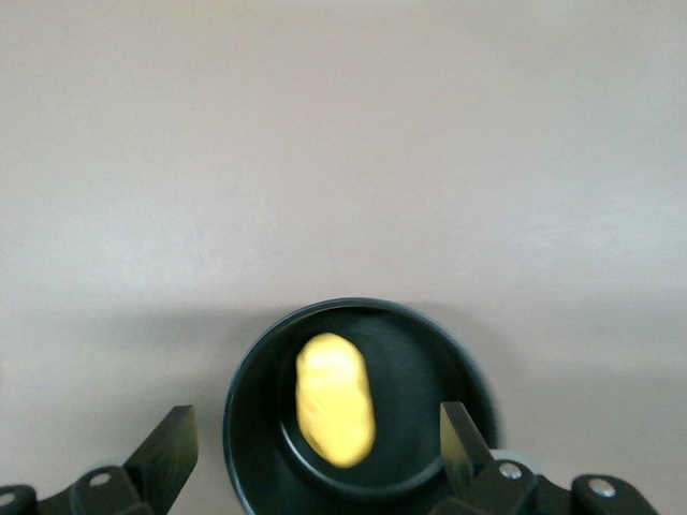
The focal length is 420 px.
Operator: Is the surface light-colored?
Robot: Yes, it's pale.
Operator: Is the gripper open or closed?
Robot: Open
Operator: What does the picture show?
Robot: A yellow, oblong object sits in a round black dish on a pale surface, with dark gripper fingers at the bottom edge.
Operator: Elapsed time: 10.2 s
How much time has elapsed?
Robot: The elapsed time is 10.2 s.
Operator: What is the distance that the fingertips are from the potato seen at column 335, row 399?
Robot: 12.8 cm
